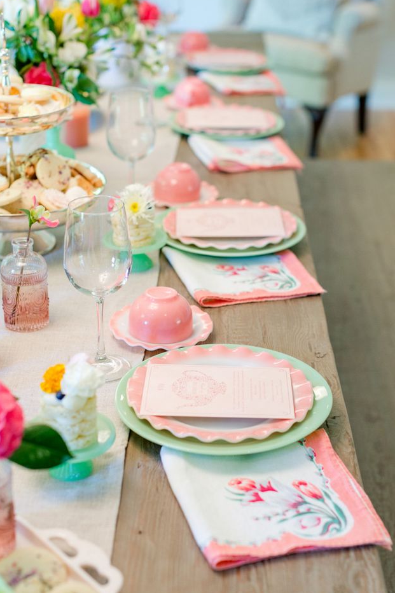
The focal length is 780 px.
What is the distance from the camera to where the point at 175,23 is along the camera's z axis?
16.0 feet

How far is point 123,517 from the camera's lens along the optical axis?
76 cm

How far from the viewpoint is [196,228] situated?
1.36 metres

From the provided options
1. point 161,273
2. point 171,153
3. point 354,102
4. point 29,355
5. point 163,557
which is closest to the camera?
point 163,557

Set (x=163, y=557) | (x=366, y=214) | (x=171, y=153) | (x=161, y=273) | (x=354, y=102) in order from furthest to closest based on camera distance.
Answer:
(x=354, y=102), (x=366, y=214), (x=171, y=153), (x=161, y=273), (x=163, y=557)

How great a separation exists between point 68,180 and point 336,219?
111cm

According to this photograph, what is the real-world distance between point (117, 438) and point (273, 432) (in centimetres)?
17

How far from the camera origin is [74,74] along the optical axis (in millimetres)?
1631

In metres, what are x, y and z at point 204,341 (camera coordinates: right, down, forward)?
(0.01, 0.06, 1.07)

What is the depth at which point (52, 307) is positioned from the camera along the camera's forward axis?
1.17 metres

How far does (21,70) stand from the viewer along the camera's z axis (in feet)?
5.30

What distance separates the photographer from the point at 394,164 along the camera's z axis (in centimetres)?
265

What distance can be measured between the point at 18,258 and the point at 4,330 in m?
0.10

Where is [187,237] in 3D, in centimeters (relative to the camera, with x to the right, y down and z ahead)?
(-2, -10, 134)

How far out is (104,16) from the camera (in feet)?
6.55

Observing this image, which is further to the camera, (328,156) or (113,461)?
(328,156)

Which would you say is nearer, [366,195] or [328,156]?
[366,195]

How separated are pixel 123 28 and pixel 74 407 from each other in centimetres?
158

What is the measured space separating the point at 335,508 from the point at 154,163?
1.14 m

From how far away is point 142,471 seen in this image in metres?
0.82

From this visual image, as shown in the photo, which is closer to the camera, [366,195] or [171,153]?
[171,153]

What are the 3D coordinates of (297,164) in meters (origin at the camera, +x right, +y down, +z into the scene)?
(0.23, -0.30, 1.77)

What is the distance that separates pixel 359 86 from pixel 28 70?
2.86 meters
